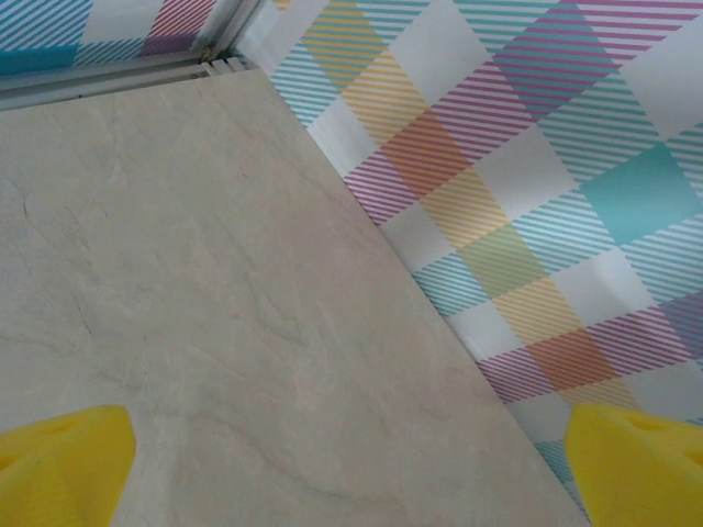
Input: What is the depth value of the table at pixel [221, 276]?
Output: 0.429 m
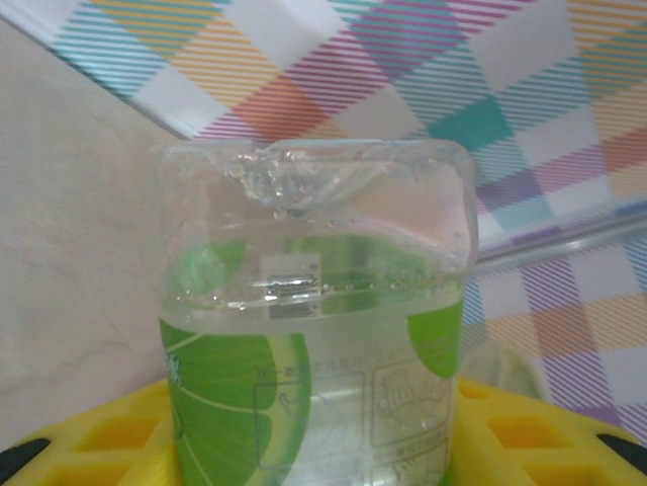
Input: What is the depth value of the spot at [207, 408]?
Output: 0.060 m
